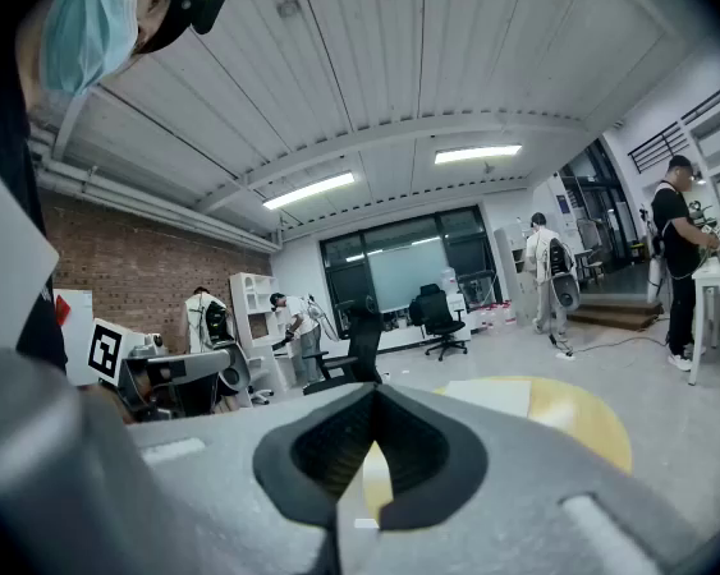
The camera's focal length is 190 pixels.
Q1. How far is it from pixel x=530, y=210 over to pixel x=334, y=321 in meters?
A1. 5.00 m

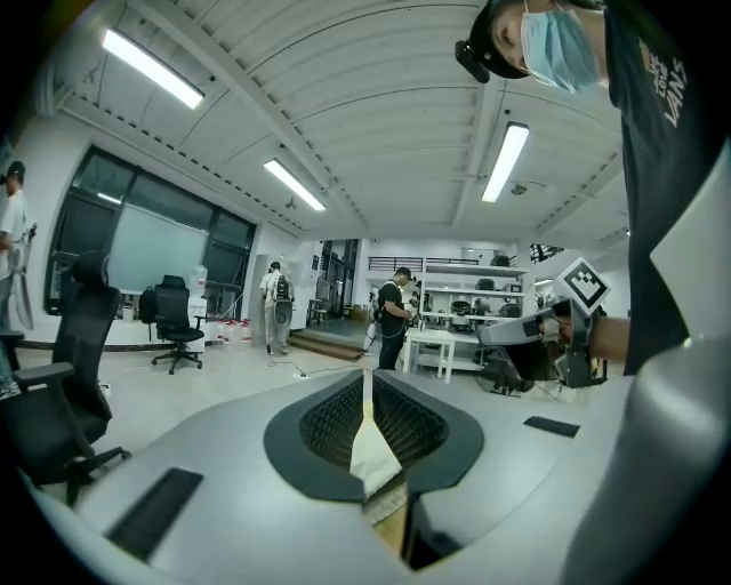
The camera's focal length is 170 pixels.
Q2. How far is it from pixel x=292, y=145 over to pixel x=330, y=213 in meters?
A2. 2.05 m

